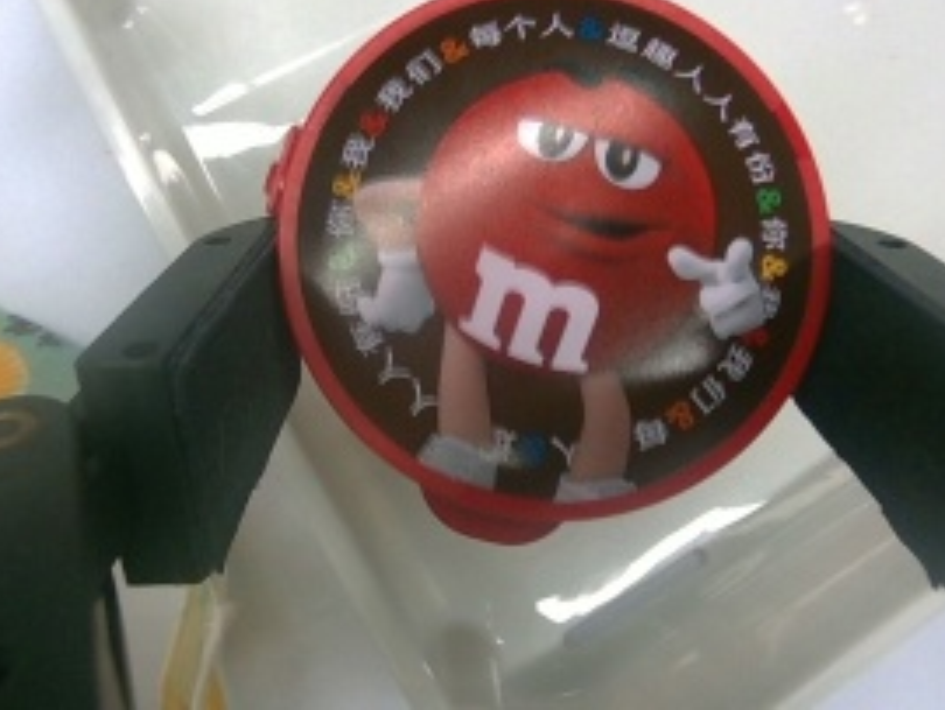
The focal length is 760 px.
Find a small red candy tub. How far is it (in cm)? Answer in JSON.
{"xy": [547, 246], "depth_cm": 9.0}
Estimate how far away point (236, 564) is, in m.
0.154
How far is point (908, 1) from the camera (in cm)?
18.6
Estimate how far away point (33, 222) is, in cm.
15.7
